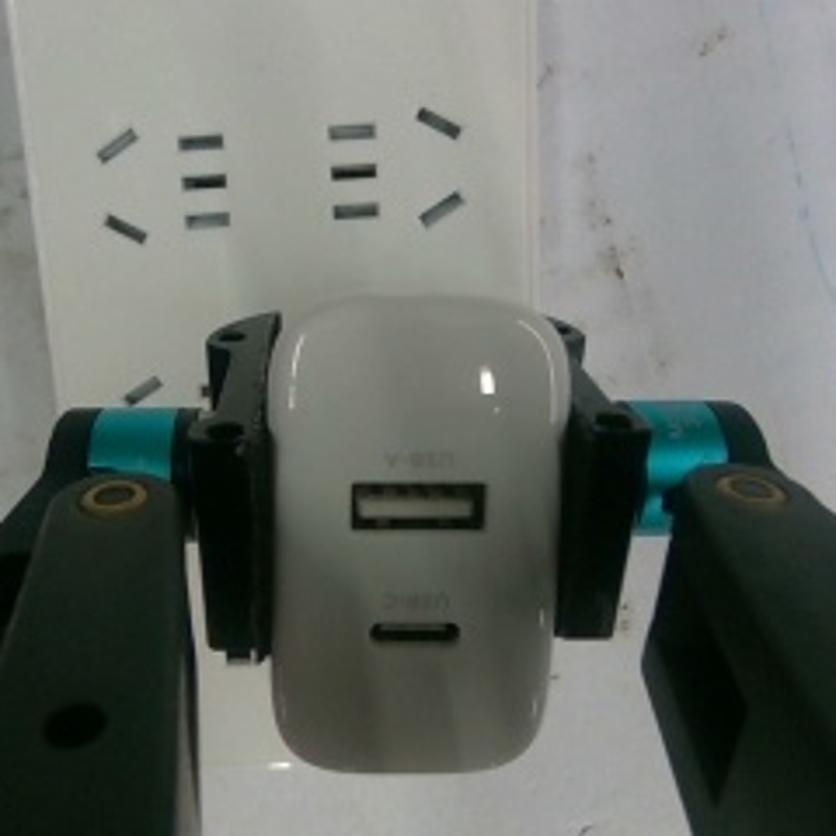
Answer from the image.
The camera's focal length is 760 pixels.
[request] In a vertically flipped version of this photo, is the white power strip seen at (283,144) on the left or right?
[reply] left
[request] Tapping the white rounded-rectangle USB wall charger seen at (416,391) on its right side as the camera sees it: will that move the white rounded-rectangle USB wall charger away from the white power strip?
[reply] no
